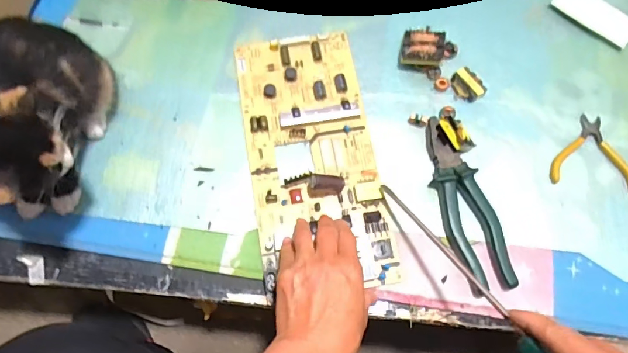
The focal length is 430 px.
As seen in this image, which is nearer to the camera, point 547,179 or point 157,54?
point 547,179

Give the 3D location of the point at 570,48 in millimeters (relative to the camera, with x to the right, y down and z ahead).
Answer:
(330, -164, 547)

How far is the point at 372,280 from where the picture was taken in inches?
17.62

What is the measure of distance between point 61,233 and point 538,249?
512 mm

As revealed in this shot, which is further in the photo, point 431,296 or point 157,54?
point 157,54

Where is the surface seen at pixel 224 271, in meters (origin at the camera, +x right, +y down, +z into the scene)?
(-0.095, 0.101, 0.454)

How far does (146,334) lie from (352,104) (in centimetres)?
49.3

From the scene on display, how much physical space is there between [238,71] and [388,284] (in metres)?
0.31

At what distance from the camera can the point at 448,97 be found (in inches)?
20.60

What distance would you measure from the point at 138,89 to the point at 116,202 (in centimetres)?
14.7

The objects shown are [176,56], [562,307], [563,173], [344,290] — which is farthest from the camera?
[176,56]

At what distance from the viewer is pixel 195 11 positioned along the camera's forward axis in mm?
564

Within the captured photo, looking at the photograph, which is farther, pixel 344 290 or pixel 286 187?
pixel 286 187

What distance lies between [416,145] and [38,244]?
0.43 metres

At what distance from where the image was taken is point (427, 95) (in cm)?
52.6

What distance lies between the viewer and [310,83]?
52.3 cm

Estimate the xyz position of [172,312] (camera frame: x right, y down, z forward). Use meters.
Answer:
(-0.230, 0.222, 0.693)

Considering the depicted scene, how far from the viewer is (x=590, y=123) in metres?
0.50

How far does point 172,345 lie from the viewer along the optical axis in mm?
685

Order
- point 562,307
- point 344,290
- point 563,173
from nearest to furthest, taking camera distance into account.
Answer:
point 344,290, point 562,307, point 563,173

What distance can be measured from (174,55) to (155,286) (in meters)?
0.28

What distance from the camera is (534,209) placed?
1.550ft

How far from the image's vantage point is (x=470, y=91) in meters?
0.51
